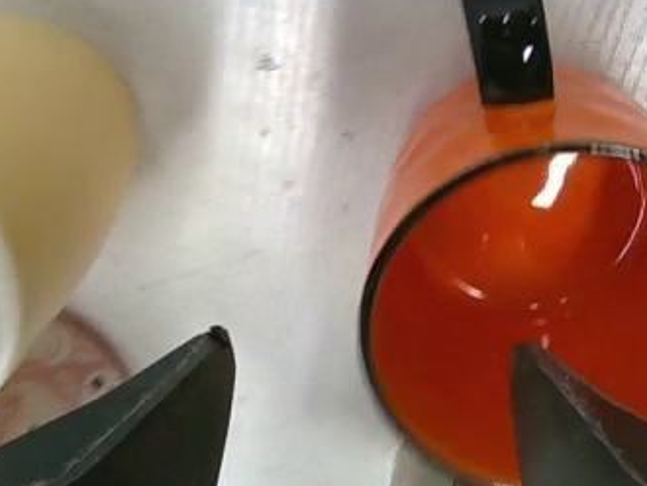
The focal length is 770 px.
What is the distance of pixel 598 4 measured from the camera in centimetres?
20.5

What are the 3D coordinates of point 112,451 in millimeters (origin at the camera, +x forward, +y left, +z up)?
(93, 25, -25)

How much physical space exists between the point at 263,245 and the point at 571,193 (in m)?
0.098

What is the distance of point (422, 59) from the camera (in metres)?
0.218

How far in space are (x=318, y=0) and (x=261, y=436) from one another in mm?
158

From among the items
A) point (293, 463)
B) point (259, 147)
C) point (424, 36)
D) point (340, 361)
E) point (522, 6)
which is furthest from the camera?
point (293, 463)

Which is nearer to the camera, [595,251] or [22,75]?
[22,75]

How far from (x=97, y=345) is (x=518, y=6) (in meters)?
0.189

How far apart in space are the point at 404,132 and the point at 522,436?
119mm

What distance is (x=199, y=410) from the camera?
0.427 feet

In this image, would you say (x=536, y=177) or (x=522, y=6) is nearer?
(x=522, y=6)

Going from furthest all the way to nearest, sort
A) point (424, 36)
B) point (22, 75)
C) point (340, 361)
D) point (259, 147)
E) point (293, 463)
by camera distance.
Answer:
1. point (293, 463)
2. point (340, 361)
3. point (259, 147)
4. point (424, 36)
5. point (22, 75)

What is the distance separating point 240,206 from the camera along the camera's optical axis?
24.7 centimetres

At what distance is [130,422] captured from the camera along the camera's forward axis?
0.331 feet

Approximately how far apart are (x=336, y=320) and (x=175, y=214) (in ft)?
0.207

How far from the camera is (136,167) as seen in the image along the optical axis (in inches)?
9.65

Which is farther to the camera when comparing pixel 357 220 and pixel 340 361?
pixel 340 361

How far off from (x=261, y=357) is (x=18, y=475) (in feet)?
0.616

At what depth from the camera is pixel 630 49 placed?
20.9 centimetres

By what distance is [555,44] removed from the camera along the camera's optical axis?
0.211 meters

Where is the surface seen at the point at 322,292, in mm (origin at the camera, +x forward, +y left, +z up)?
(257, 0, -17)

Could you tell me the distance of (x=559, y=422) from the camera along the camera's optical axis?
102 millimetres

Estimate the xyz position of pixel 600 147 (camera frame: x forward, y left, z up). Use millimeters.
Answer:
(134, -49, 17)
